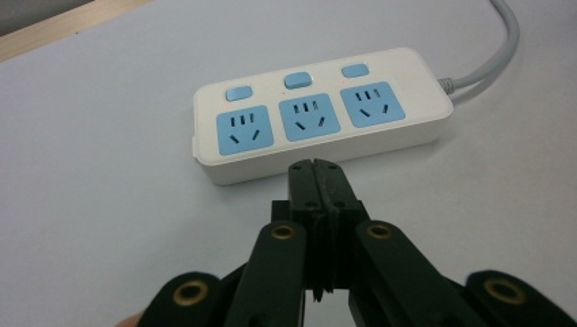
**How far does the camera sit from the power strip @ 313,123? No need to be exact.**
around 188 millimeters

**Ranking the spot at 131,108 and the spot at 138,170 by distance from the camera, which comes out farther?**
the spot at 131,108

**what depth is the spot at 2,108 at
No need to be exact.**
around 257 millimeters

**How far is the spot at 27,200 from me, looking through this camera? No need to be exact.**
around 206 millimeters

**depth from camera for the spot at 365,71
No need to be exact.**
around 210 millimeters

